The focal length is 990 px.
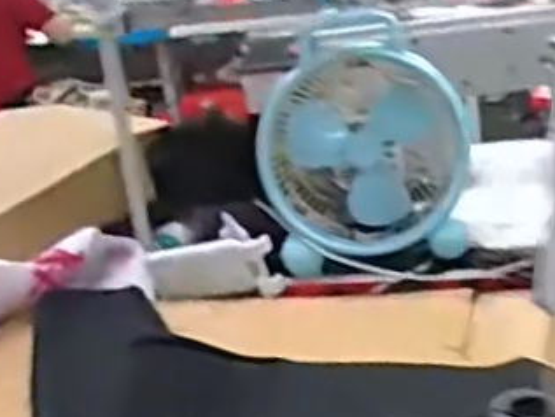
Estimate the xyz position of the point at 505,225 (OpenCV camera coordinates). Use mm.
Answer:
(249, 18, 1067)

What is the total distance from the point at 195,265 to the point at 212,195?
11.34 inches

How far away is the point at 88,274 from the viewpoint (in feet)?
3.354

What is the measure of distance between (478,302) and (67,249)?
415mm

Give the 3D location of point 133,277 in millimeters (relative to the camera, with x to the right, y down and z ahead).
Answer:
(-148, 71, 1029)

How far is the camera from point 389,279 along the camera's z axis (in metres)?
1.007

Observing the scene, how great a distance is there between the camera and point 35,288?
3.264 ft

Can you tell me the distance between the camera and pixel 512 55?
1.134 meters

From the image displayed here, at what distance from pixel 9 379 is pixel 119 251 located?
0.596 ft

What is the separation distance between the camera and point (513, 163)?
3.492 ft

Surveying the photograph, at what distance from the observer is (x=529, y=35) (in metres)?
1.128

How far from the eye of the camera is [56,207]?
41.20 inches

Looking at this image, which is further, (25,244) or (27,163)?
(27,163)

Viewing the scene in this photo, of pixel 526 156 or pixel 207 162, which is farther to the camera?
pixel 207 162

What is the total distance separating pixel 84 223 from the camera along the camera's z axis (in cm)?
107.0

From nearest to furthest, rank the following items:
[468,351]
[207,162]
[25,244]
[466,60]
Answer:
[468,351] → [25,244] → [466,60] → [207,162]

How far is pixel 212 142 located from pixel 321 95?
28.1 cm

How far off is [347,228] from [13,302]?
353 millimetres

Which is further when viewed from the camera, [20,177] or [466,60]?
[20,177]

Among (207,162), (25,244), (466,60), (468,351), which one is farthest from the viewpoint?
(207,162)

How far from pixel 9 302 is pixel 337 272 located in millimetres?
332

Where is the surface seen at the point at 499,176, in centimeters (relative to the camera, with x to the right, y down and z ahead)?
(24.2, -3.5, 106.2)

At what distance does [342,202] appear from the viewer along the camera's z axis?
106.6 centimetres
